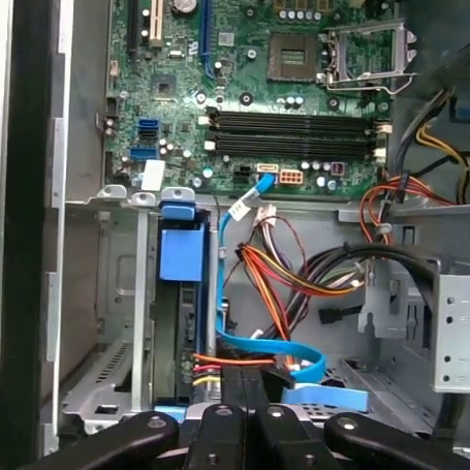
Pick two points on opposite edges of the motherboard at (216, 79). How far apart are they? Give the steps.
Physical size ≈ 23.1 cm
Opposite edges: (107, 75), (380, 87)
Apparent size = √((380 - 107)² + (87 - 75)²) = 273 px
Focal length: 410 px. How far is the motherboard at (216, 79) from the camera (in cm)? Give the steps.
Depth = focal length · physical size / apparent size = 410 · 23.1 / 273 = 34.7 cm
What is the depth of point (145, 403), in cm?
21.6
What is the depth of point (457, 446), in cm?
23.3
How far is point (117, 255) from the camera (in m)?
0.37
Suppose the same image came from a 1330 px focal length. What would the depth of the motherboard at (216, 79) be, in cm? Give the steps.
Depth = focal length · physical size / apparent size = 1330 · 23.1 / 273 = 112.5 cm
